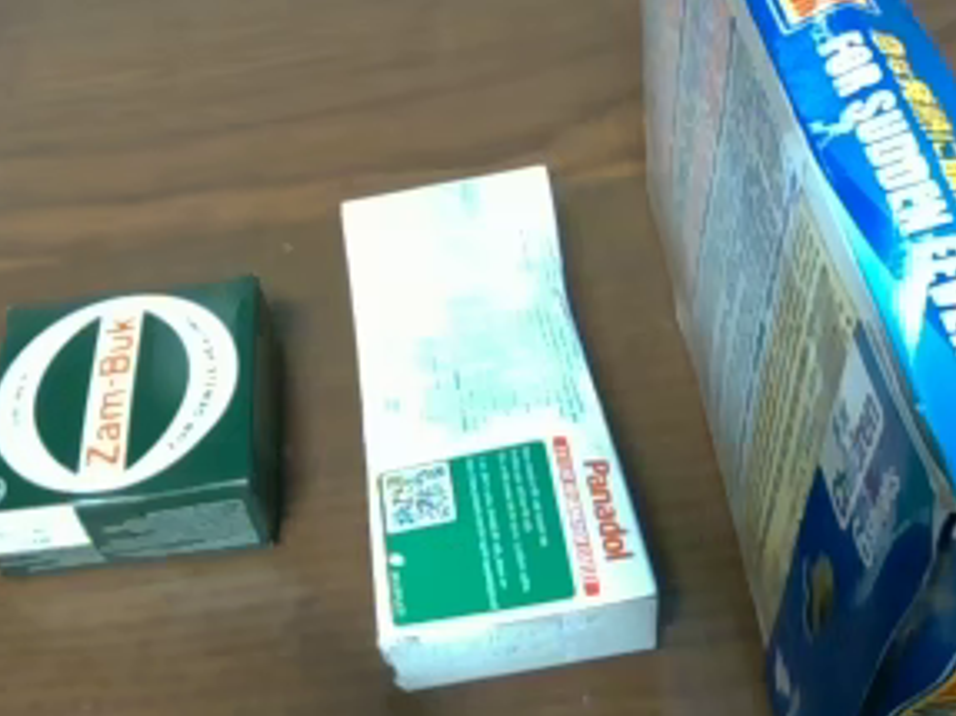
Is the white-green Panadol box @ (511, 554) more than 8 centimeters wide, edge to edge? No.
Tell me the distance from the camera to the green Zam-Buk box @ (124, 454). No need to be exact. Around 23 centimeters.
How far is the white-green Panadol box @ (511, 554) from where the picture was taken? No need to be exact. The camera is 20 centimeters from the white-green Panadol box @ (511, 554).
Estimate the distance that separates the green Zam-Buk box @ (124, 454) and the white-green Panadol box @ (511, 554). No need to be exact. The distance is about 9 centimeters.
